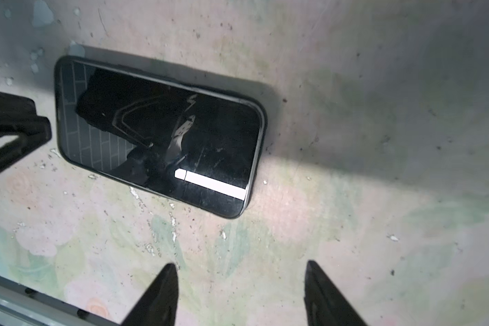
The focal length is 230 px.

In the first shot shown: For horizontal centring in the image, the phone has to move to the right.
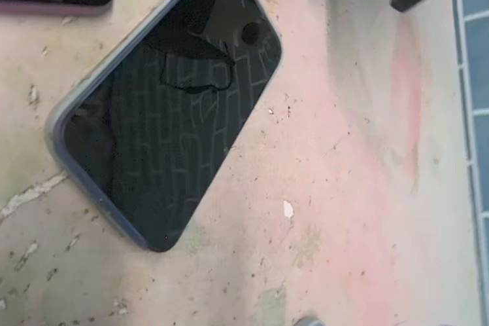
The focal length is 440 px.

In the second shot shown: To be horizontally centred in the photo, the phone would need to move right.
